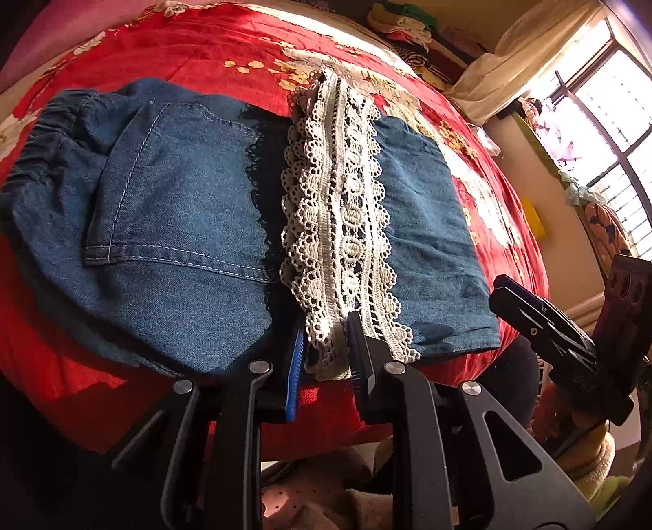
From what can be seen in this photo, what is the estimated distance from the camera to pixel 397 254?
158 millimetres

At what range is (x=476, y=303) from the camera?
0.172 meters

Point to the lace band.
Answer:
(338, 212)

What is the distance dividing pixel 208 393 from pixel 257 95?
0.241 m

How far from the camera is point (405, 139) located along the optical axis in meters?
0.207

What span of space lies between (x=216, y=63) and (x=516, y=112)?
7.077 ft

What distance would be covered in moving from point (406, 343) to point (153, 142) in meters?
0.169

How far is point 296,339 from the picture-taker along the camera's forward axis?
0.095 metres

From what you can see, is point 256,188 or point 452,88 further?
point 452,88

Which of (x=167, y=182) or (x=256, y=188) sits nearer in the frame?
(x=167, y=182)

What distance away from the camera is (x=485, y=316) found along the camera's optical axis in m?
0.170

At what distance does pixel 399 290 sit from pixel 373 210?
5.2 cm

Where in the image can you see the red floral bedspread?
(212, 53)

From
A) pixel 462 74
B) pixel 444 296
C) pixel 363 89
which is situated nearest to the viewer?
pixel 444 296

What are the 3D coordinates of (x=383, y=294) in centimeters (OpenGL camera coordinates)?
(3.3, -1.9, -14.1)

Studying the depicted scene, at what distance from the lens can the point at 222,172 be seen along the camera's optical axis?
120 mm

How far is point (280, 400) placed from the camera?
6.7 cm

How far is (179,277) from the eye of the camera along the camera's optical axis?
86 millimetres

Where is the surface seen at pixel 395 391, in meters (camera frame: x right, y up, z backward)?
(0.022, -0.042, -0.070)
